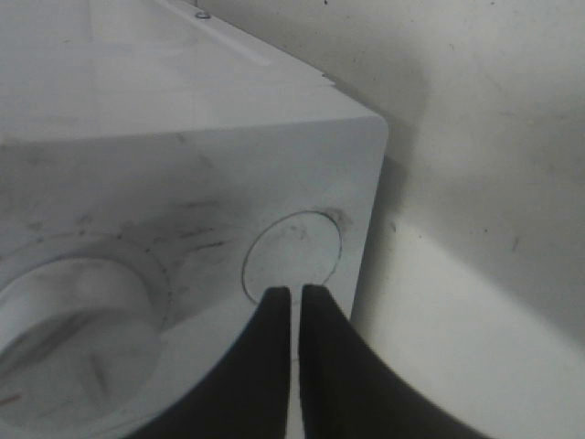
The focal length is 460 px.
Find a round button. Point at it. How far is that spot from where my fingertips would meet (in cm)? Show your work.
Where the fingertips would meet: at (293, 320), depth ≈ 12.0 cm
Round button: at (295, 253), depth ≈ 14.2 cm
Forward = object depth - fingertip depth = 14.2 - 12.0 = 2.2 cm
Right of the fingertips ≈ 0.1 cm
Down from the fingertips ≈ -1.5 cm
Total distance = √(forward² + right² + down²) = √(2.2² + 0.1² + (-1.5)²) = 2.7 cm
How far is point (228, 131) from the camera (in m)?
0.11
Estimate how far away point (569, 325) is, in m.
0.12
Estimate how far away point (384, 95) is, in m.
0.17
